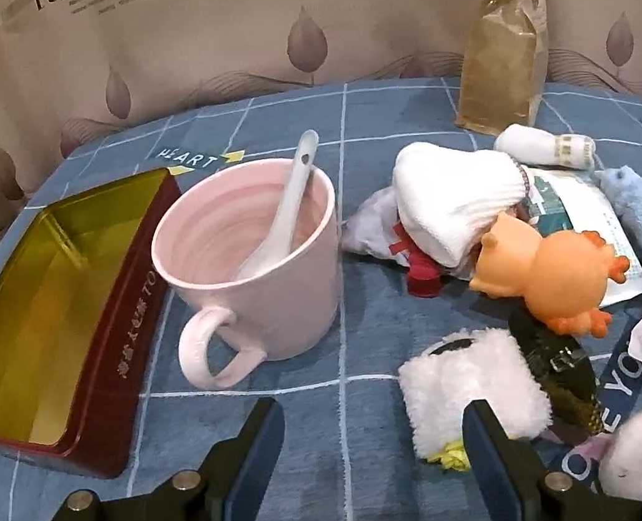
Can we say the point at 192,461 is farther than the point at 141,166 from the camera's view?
No

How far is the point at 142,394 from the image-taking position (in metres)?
0.211

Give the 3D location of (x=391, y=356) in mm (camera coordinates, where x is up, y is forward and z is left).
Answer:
(-51, 198, -37)

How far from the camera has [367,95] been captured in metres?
0.431

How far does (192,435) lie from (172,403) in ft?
0.084

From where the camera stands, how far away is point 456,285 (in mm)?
222

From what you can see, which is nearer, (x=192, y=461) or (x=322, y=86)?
(x=192, y=461)

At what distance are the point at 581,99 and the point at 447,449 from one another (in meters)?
0.481

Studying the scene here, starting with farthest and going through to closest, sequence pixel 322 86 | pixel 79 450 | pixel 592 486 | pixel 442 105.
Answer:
pixel 322 86 > pixel 442 105 > pixel 79 450 > pixel 592 486

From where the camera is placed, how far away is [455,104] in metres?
0.394

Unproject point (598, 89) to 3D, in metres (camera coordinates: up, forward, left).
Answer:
(0.266, 0.410, -0.388)

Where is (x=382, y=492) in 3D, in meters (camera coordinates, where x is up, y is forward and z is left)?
(-0.104, 0.148, -0.025)

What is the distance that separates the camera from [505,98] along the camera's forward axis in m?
0.309

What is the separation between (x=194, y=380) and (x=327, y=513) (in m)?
0.084

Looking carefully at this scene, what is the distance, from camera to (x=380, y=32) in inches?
16.82

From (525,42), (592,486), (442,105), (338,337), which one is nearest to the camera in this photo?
(592,486)

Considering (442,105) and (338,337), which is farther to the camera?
(442,105)

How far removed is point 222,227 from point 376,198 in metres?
0.103

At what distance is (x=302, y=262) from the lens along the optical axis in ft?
0.531

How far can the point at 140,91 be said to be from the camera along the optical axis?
0.481 metres

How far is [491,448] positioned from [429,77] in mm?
493

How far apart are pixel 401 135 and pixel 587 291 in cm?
25.3

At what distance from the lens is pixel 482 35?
0.279m
